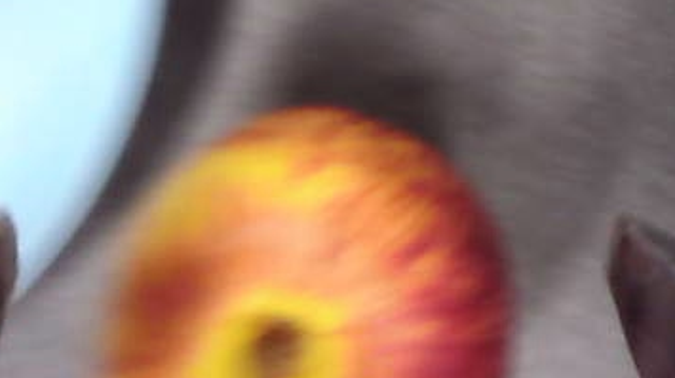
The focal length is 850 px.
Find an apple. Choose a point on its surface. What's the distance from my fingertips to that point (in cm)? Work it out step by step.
Where the fingertips would meet: at (316, 238), depth: about 13.4 cm
Apple: at (308, 318), depth: about 12.9 cm
Forward = object depth - fingertip depth = 12.9 - 13.4 = -0.5 cm
Right of the fingertips: about -0.1 cm
Down from the fingertips: about 1.1 cm
Distance = sqrt(forward^2 + right^2 + down^2) = sqrt((-0.5)^2 + (-0.1)^2 + 1.1^2) = 1.2 cm
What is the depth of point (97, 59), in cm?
18.7
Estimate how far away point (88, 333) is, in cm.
19.8
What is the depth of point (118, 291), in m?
0.139
